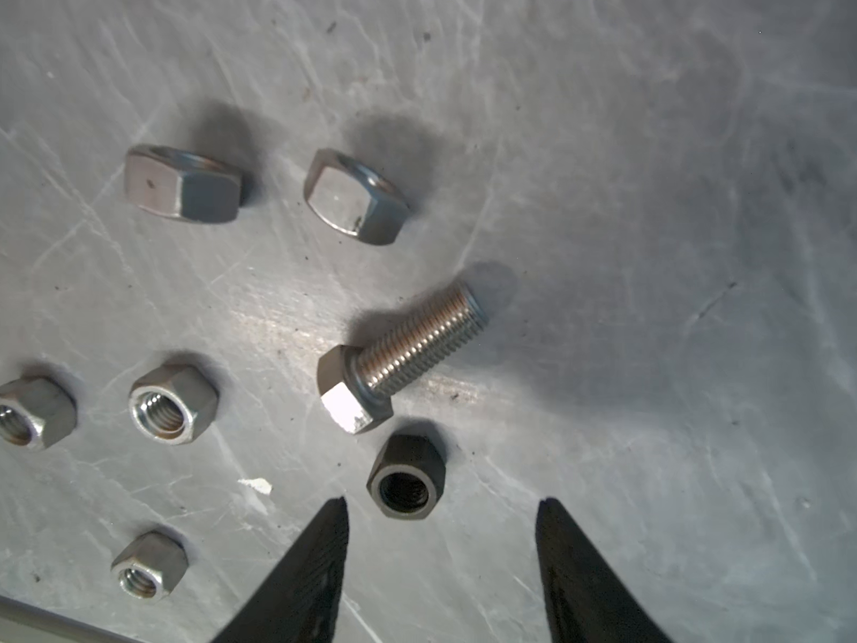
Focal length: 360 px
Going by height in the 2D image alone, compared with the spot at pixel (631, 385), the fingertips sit lower.
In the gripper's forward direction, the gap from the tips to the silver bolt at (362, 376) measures 2 centimetres.
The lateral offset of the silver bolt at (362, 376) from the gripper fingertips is 2 centimetres to the left.
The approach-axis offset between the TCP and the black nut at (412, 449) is 3 centimetres.
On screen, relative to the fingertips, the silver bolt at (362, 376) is higher.
